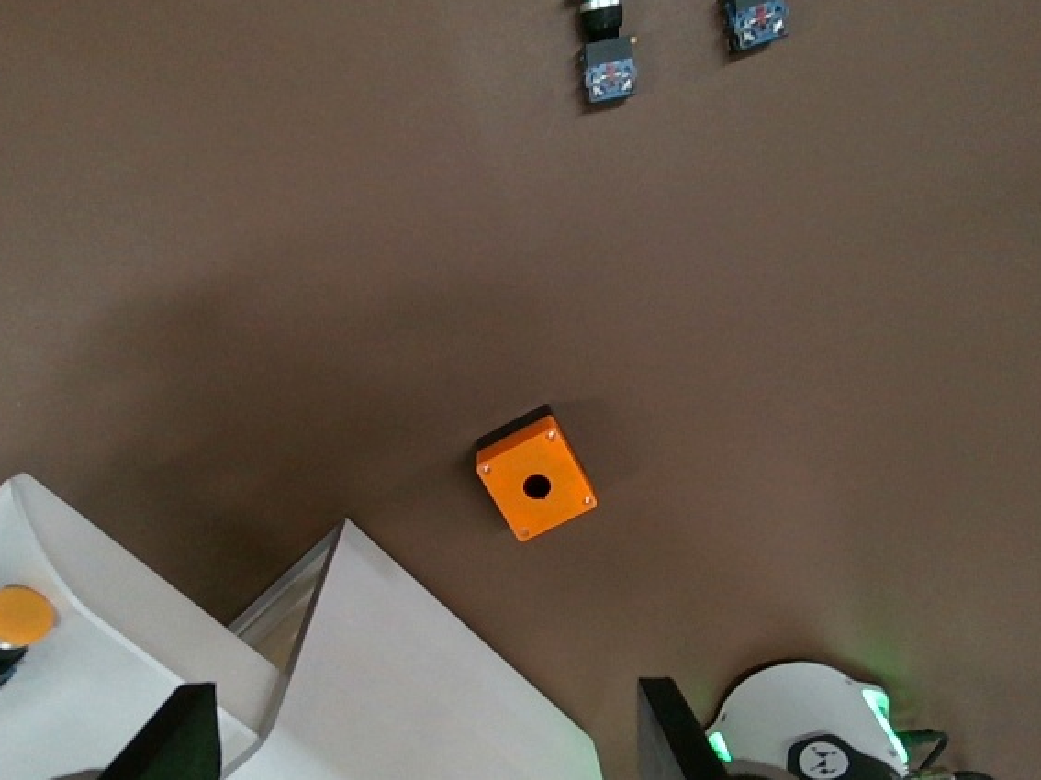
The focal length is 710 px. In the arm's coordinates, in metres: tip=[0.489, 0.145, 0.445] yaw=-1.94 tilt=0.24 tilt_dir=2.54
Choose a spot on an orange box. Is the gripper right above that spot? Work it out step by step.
Orange box: pixel (531, 472)
Where the gripper would land: (486, 321)
Gap right in the picture ≈ 0.038 m
Gap up in the picture ≈ -0.111 m
Picture right, in the arm's axes = (cos(yaw), sin(yaw)) = (cos(-1.94), sin(-1.94)) = (-0.361, -0.933)
Picture up, in the arm's axes = (-sin(yaw), cos(yaw)) = (0.933, -0.361)
Move = gap right × picture right + gap up × picture up = 0.038 × (-0.361, -0.933) + (-0.111) × (0.933, -0.361) = (-0.117, 0.005) m
New position = tip + move = (0.489, 0.145) + (-0.117, 0.005) = (0.372, 0.150) m
Distance to move = √((-0.117)² + 0.005²) = 0.117 m
Lined up (within 0.02 m)? 0.117 ≥ 0.02, so no
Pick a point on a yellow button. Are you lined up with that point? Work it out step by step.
Yellow button: pixel (17, 615)
Where the gripper would land: (486, 321)
Gap right in the picture ≈ -0.266 m
Gap up in the picture ≈ -0.123 m
Picture right, in the arm's axes = (cos(yaw), sin(yaw)) = (cos(-1.94), sin(-1.94)) = (-0.361, -0.933)
Picture up, in the arm's axes = (-sin(yaw), cos(yaw)) = (0.933, -0.361)
Move = gap right × picture right + gap up × picture up = -0.266 × (-0.361, -0.933) + (-0.123) × (0.933, -0.361) = (-0.019, 0.293) m
New position = tip + move = (0.489, 0.145) + (-0.019, 0.293) = (0.470, 0.438) m
Distance to move = √((-0.019)² + 0.293²) = 0.294 m
Lined up (within 0.02 m)? 0.294 ≥ 0.02, so no
